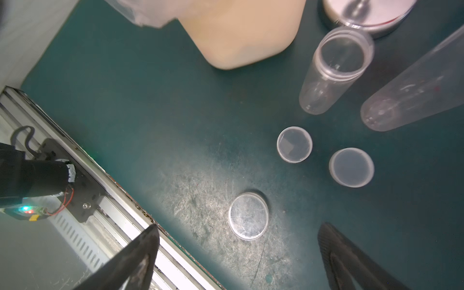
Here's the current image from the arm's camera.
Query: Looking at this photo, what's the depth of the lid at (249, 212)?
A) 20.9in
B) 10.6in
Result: B)
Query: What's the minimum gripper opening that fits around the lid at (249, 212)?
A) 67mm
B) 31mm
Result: A)
